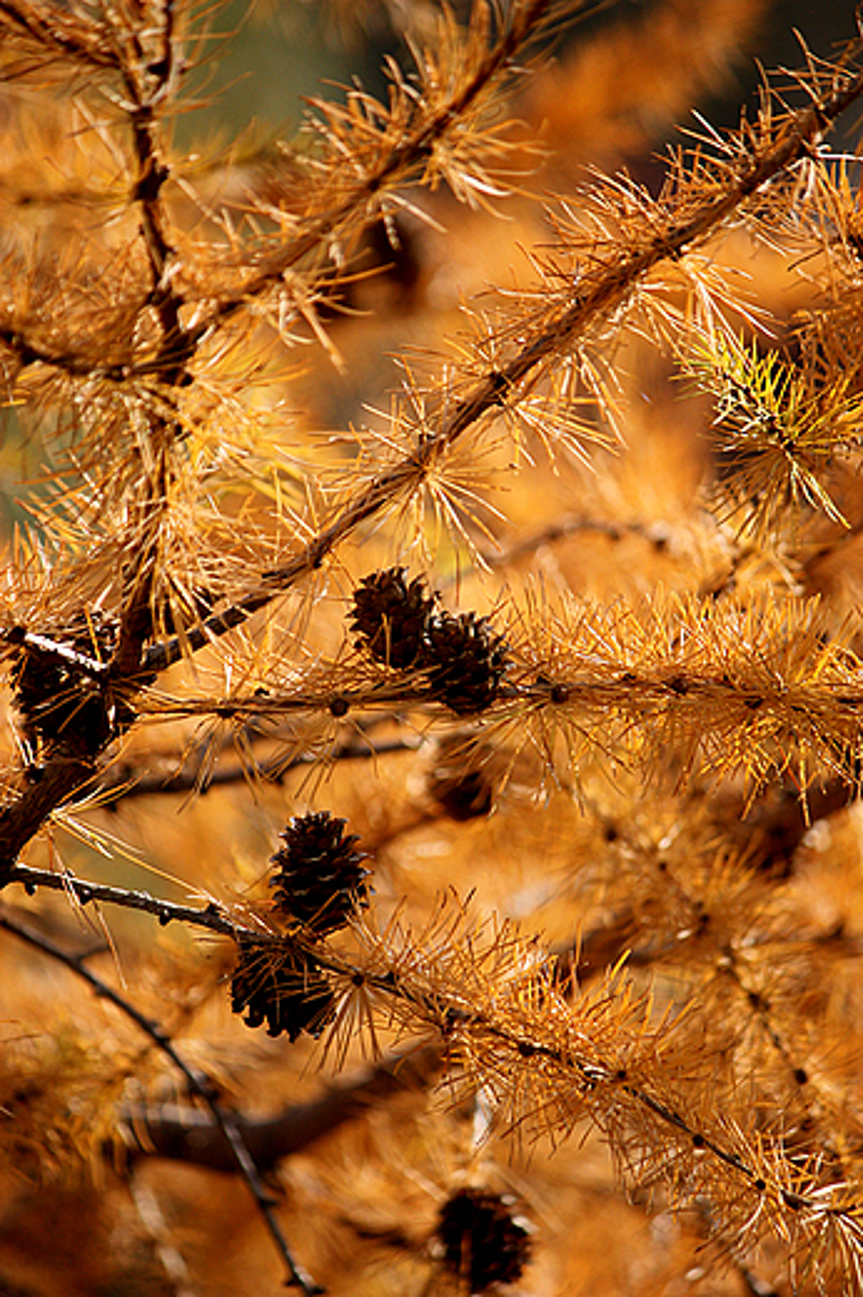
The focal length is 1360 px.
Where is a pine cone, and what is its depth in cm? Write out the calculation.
Location: (318, 874)
Edge pixels: (313, 814), (325, 931)
Apparent size = √((325 − 313)² + (931 − 814)²) = 118 px
Actual size ≈ 3.1 cm
Distance from the camera = focal length × actual size / apparent size = 1360 × 3.1 / 118 = 35.7 cm
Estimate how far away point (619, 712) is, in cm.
35.2
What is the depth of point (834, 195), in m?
0.35
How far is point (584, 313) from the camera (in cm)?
33.5
